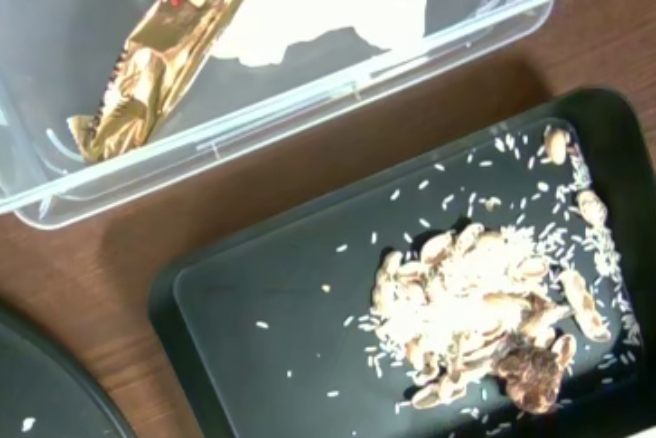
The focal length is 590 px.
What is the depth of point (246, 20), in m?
0.303
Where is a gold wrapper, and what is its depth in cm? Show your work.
Position in the image: (158, 67)
Edge pixels: (134, 30), (195, 74)
Apparent span = √((195 - 134)² + (74 - 30)²) = 75 px
Physical span ≈ 3.7 cm
Distance from the camera = focal length × physical span / apparent span = 590 × 3.7 / 75 = 29.1 cm
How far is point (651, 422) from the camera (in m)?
0.319
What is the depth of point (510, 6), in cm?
30.1
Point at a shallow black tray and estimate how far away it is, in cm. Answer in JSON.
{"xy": [281, 337], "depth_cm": 34.7}
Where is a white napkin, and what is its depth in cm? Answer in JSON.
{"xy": [315, 2], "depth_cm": 30.3}
